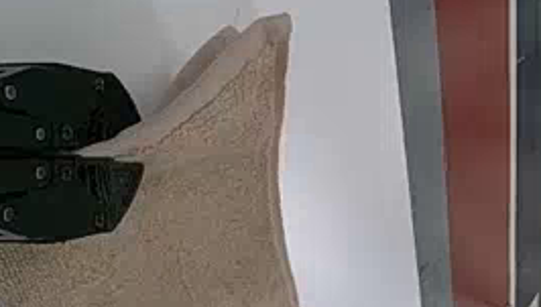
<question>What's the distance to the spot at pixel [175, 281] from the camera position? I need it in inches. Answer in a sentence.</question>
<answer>In camera coordinates, the spot at pixel [175, 281] has a depth of 9.9 inches.</answer>
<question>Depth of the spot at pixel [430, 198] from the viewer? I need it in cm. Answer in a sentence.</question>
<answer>Relative to the camera, the spot at pixel [430, 198] sits at a depth of 213.6 centimeters.</answer>
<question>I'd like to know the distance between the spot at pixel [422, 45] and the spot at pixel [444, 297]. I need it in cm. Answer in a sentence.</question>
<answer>As the crow flies, the spot at pixel [422, 45] to the spot at pixel [444, 297] is 141.0 centimeters.</answer>
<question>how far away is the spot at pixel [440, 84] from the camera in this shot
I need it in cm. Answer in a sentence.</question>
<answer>In this image, the depth of the spot at pixel [440, 84] is roughly 205.0 centimeters.</answer>
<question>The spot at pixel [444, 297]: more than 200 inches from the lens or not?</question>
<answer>nope</answer>
